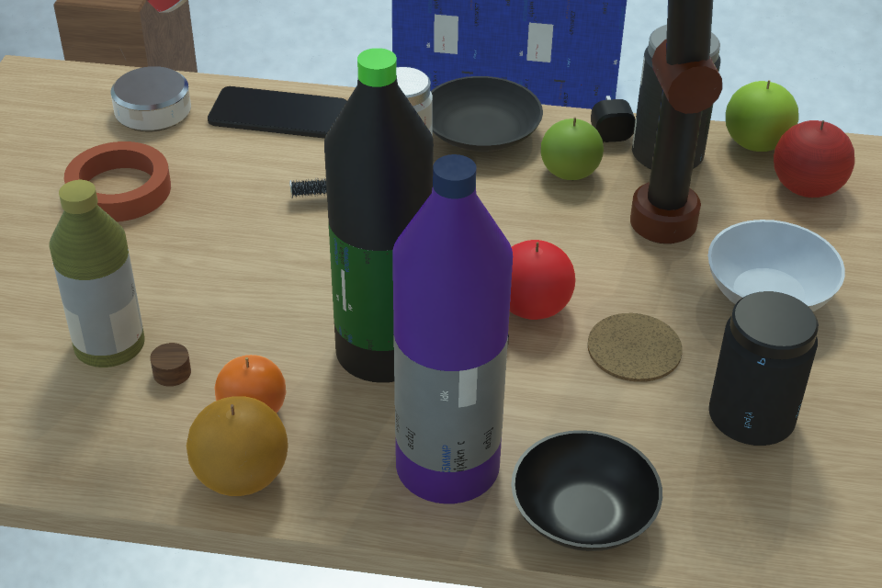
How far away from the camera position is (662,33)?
138.8 centimetres

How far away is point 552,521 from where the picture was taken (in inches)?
43.26

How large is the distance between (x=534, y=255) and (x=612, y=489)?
236 mm

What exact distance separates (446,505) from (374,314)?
0.572 feet

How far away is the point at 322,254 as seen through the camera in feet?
4.421

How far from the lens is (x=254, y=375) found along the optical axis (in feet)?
3.760

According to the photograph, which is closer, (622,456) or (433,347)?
(433,347)

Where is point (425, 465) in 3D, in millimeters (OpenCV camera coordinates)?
(-12, 137, 1089)

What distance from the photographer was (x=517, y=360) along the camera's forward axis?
4.069 feet

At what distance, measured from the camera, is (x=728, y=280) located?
1312mm

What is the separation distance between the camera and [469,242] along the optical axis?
3.126 ft

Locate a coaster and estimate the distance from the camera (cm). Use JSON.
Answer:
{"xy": [635, 347], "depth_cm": 124.9}

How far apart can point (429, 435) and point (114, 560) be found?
1.111 metres

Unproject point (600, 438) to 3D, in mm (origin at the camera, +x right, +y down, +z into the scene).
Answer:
(133, 121, 1132)

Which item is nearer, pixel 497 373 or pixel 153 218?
pixel 497 373

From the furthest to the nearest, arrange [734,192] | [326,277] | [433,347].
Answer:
[734,192] → [326,277] → [433,347]

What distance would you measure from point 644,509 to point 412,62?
65.09 inches

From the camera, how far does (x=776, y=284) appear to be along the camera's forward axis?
4.318 feet

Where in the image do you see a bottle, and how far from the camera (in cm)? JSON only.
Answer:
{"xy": [450, 340], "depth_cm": 99.0}
